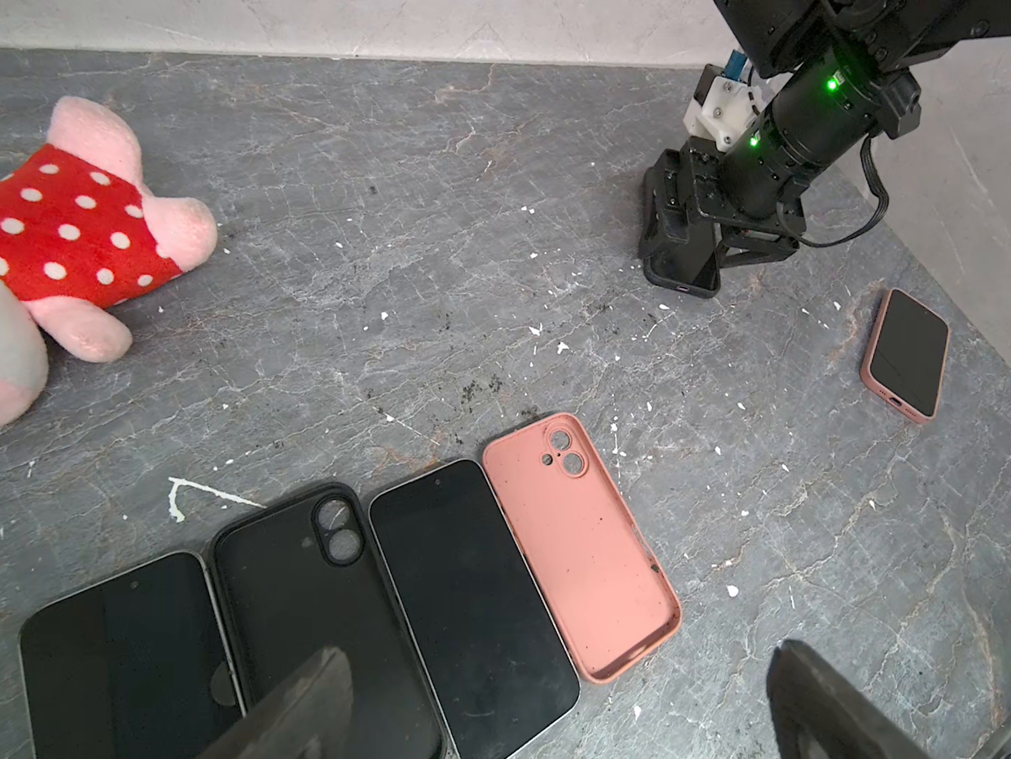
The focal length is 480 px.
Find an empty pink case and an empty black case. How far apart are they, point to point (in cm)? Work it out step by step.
Empty pink case: pixel (583, 548), depth ≈ 30.5 cm
Empty black case: pixel (315, 630), depth ≈ 24.6 cm
Offset across the image ≈ 14.2 cm
Depth offset = 30.5 − 24.6 = 5.9 cm
Total distance = √(offset across the image² + depth offset²) = √(14.2² + 5.9²) = 15.4 cm
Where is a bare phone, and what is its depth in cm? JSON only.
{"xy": [115, 683], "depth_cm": 21.6}
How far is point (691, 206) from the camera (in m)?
0.364
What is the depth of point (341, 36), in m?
0.483
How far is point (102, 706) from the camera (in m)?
0.212
